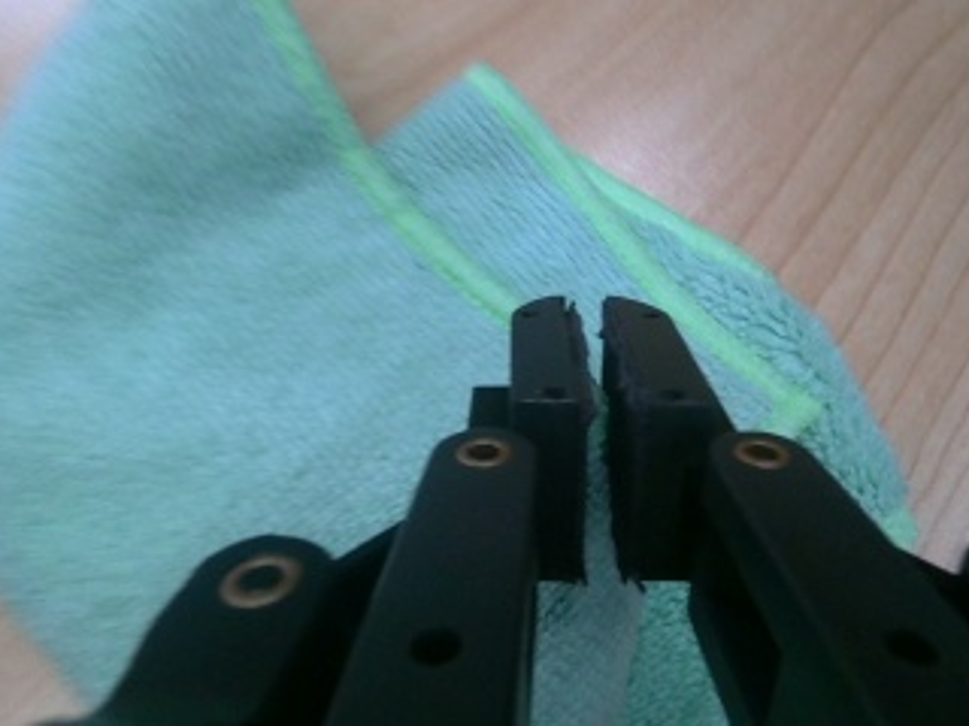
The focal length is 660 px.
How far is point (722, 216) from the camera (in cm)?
15.3
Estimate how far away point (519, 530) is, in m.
0.064
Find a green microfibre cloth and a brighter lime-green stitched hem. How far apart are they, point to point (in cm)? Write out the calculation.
Green microfibre cloth: pixel (228, 285), depth ≈ 13.4 cm
Brighter lime-green stitched hem: pixel (797, 409), depth ≈ 12.9 cm
Offset across the image ≈ 11.7 cm
Depth offset = 13.4 − 12.9 = 0.5 cm
Distance = √(offset across the image² + depth offset²) = √(11.7² + 0.5²) = 11.7 cm
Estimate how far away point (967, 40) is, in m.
0.174
